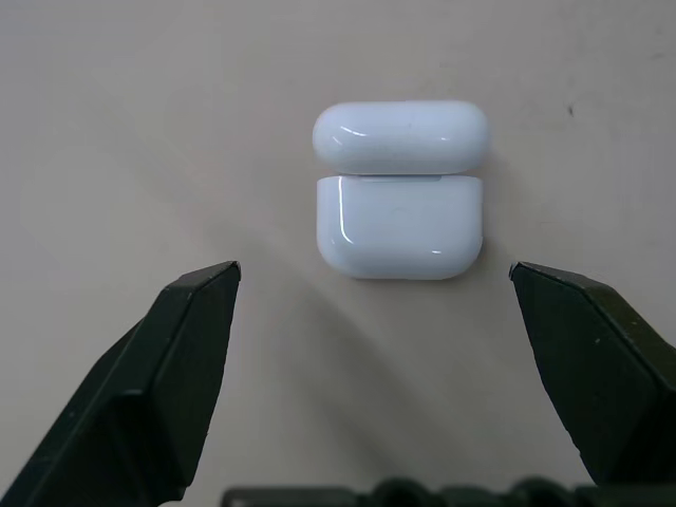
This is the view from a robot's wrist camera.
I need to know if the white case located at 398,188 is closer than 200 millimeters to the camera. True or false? True.
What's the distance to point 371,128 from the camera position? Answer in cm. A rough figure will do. Roughly 11 centimeters from the viewpoint.
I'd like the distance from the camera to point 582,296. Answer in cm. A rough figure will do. Around 7 centimeters.
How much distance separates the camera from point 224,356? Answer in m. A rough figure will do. Point 224,356 sits about 0.09 meters away.
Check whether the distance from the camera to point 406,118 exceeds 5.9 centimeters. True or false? True.
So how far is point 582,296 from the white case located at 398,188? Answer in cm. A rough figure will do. roughly 5 centimeters
